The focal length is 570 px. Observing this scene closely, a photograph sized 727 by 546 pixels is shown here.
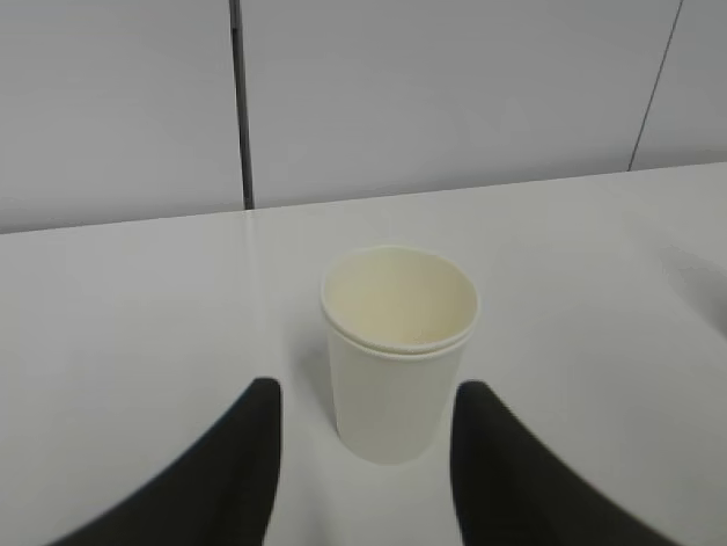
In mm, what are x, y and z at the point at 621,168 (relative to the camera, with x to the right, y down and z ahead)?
(270, -109, 598)

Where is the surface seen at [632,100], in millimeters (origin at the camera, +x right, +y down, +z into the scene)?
(261, -167, 552)

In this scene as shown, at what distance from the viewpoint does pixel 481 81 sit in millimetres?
489

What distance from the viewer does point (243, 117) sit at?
1.450 ft

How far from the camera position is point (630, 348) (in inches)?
13.82

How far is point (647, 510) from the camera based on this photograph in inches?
10.26

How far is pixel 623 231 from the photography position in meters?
0.47

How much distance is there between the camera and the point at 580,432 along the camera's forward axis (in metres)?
0.29

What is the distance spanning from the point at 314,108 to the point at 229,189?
9.6cm

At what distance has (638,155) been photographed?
59.7cm

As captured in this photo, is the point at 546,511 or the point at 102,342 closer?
the point at 546,511

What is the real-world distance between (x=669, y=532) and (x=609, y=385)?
87 mm

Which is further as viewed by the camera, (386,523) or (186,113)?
(186,113)

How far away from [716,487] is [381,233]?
0.27m

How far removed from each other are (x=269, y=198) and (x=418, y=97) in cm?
15.3

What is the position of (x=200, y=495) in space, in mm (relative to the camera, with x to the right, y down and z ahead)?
(-22, 29, 77)

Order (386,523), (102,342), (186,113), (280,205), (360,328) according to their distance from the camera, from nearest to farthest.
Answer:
(386,523)
(360,328)
(102,342)
(186,113)
(280,205)

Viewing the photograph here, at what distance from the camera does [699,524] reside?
256mm

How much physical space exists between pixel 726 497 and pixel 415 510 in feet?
0.48

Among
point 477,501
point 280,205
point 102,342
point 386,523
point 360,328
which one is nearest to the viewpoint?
point 477,501

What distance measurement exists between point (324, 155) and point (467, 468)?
0.40 metres

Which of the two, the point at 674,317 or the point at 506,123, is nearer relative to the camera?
the point at 674,317

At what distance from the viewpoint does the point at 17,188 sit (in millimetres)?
428
